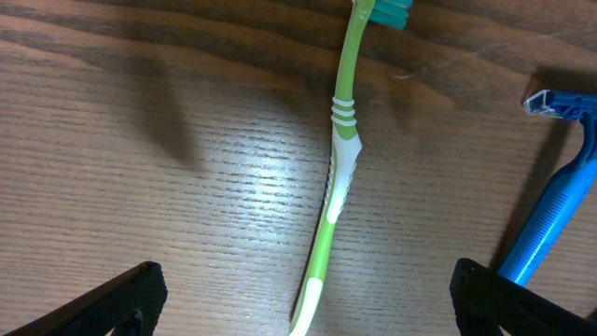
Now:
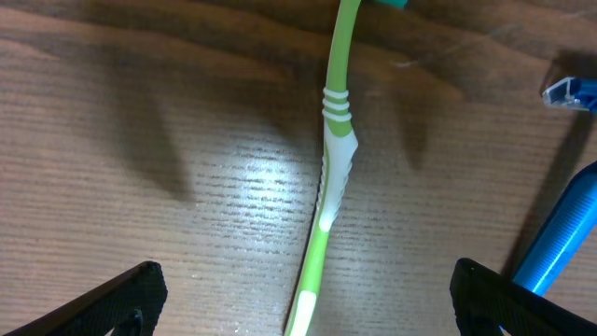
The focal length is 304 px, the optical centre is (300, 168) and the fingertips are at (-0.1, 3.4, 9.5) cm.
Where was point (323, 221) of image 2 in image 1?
[330, 214]
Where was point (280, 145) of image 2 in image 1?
[293, 146]
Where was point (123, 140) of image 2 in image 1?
[154, 140]
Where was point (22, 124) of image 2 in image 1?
[67, 126]
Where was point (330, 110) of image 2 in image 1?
[338, 116]
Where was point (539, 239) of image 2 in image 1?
[522, 232]
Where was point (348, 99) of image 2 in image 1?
[354, 107]
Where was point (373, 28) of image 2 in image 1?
[376, 45]
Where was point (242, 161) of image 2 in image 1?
[259, 161]
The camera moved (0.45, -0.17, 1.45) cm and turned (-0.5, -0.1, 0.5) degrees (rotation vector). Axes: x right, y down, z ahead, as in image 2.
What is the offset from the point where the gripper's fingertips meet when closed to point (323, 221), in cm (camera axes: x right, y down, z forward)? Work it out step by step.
In image 1: (330, 214)
Lens distortion: small, but the shift is too small to rely on once the turn is undone
Estimated depth: about 11.3 cm
Right of the camera = (x - centre x) * depth / focal length = (323 - 300) * 11.3 / 304 = 0.9 cm
Down from the camera = (y - centre y) * depth / focal length = (221 - 168) * 11.3 / 304 = 2.0 cm
Offset = (right, down, depth) - fingertips = (0.9, 2.0, 11.3) - (-0.1, 3.4, 9.5) = (1.0, -1.4, 1.8) cm
If I closed now, would that point be between the fingertips? no
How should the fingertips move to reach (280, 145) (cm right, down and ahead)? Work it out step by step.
In image 1: (293, 146)
Lens distortion: small
With the camera's turn undone = (293, 146) rotated by (0.5, 0.1, -0.5) degrees = (293, 143)
Disparity in x = 293 - 280 = 13 px
Pixels from centre = 293 - 300 = -7 px
Depth = (focal length * move right - pixels from centre * move ahead) / disparity = (304 * 0.45 - (-7) * 1.45) / 13 = (136.8 - (-10.15)) / 13 = 146.95 / 13 = 11.3 cm
Right of the camera = (x - centre x) * depth / focal length = (280 - 300) * 11.3 / 304 = -0.7 cm
Down from the camera = (y - centre y) * depth / focal length = (145 - 168) * 11.3 / 304 = -0.9 cm
Offset = (right, down, depth) - fingertips = (-0.7, -0.9, 11.3) - (-0.1, 3.4, 9.5) = (-0.6, -4.3, 1.8) cm
If I closed now, would that point be between the fingertips? no
